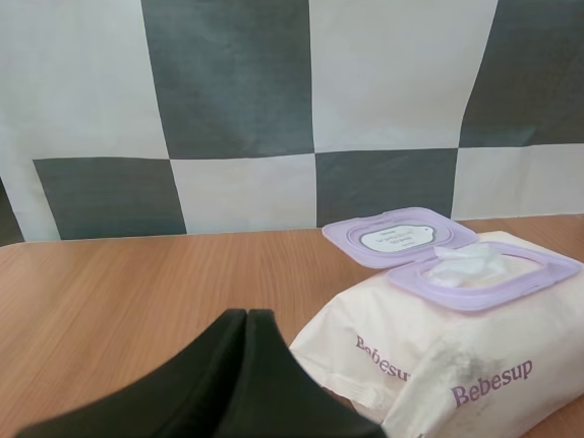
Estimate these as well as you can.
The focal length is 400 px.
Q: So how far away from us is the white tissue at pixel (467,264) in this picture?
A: Roughly 243 mm from the viewpoint.
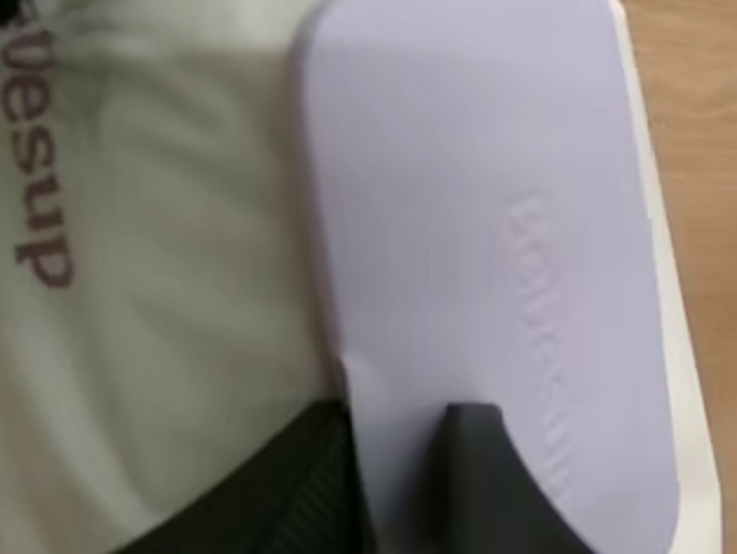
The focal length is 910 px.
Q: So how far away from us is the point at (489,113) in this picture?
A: Roughly 116 mm from the viewpoint.
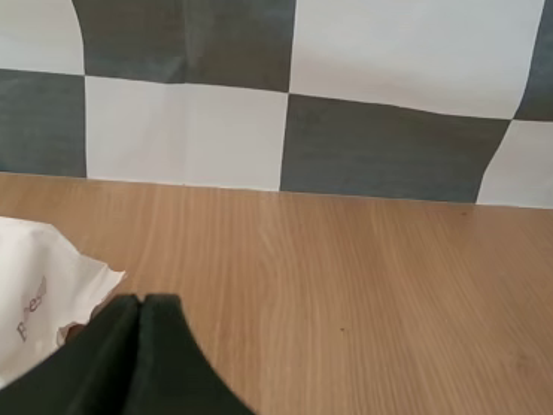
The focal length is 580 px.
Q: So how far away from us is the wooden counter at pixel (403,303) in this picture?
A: Roughly 369 mm from the viewpoint.
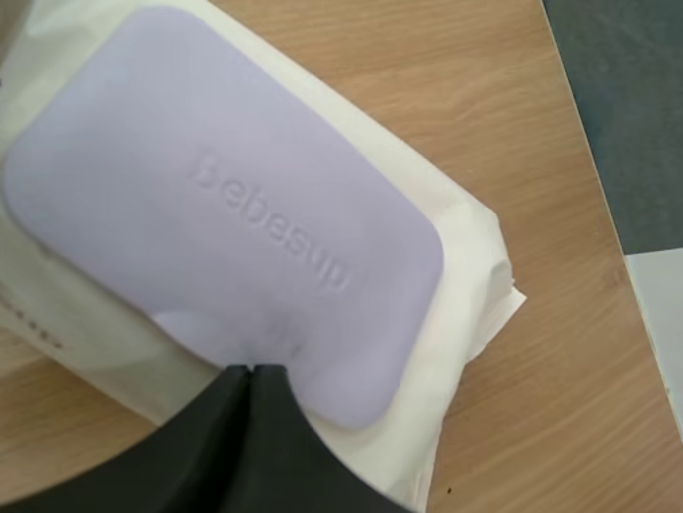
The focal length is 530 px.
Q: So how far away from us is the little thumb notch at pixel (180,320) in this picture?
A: Roughly 109 mm from the viewpoint.
